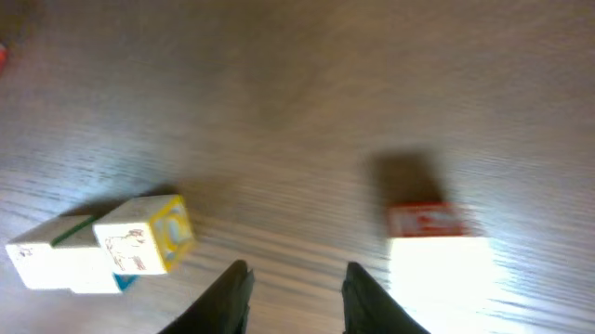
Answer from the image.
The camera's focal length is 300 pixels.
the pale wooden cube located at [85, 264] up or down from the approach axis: down
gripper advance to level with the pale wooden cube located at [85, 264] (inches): 1.7
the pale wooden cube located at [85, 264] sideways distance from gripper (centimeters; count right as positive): -10.5
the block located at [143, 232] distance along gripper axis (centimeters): 4.0
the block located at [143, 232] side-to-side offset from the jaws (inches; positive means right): -2.7
